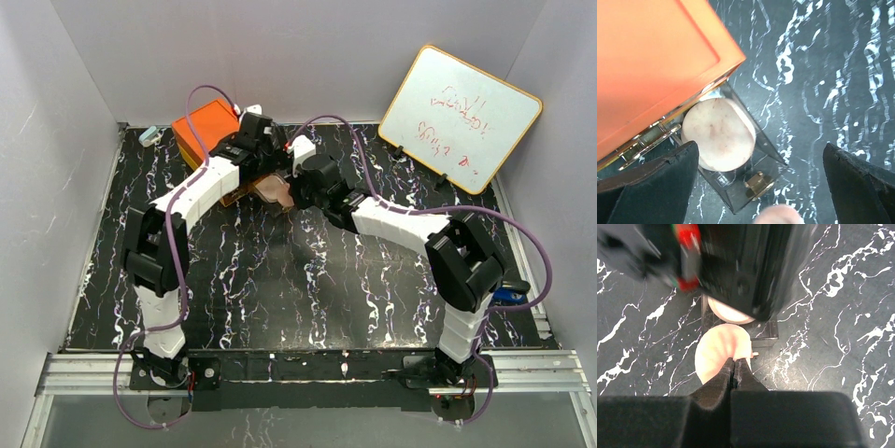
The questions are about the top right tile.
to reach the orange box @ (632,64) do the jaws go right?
No.

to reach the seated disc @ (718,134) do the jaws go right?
No.

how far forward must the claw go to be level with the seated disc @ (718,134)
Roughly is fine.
66 mm.

